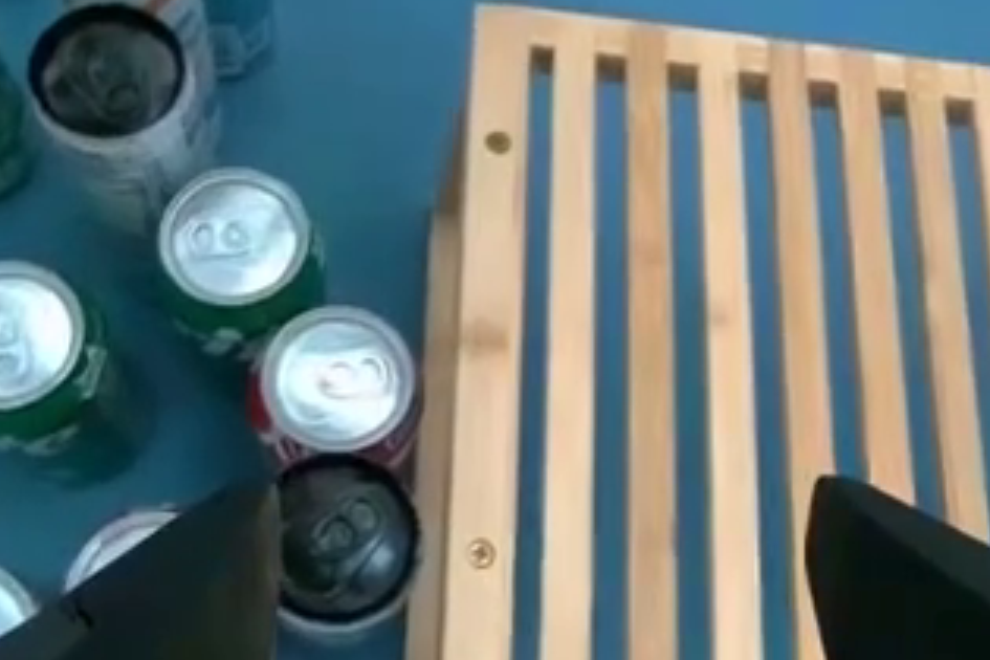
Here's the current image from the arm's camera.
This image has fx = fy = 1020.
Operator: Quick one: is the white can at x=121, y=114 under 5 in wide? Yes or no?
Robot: Yes.
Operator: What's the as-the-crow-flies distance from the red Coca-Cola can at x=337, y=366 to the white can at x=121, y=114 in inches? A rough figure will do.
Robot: Approximately 5 in.
